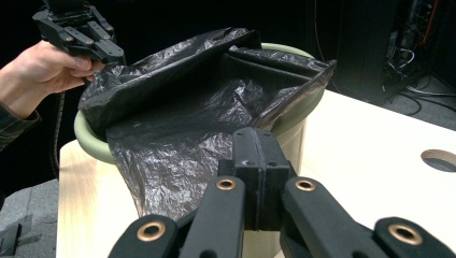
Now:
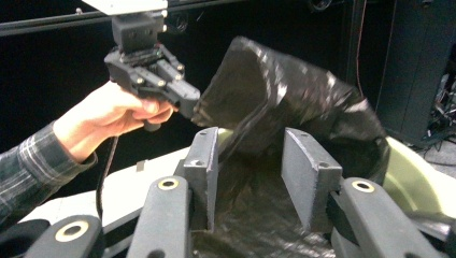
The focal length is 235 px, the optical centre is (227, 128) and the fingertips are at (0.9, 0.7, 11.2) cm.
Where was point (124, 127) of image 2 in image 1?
[63, 84]
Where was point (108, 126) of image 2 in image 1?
[46, 83]
